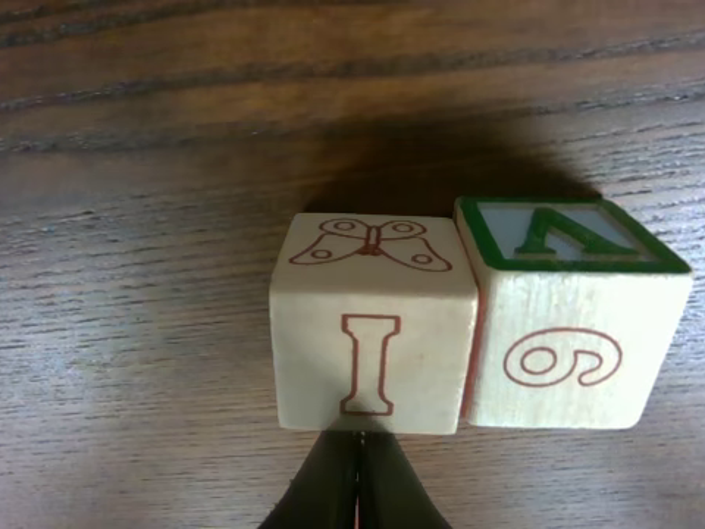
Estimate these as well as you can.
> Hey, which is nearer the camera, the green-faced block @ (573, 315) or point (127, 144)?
The green-faced block @ (573, 315).
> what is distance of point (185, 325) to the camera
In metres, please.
0.110 metres.
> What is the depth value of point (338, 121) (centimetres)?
8.6 centimetres.
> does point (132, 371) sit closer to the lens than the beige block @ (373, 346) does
No.
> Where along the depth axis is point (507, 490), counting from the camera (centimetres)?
13.3 centimetres.
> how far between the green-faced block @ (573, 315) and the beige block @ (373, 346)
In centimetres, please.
2.9 centimetres.
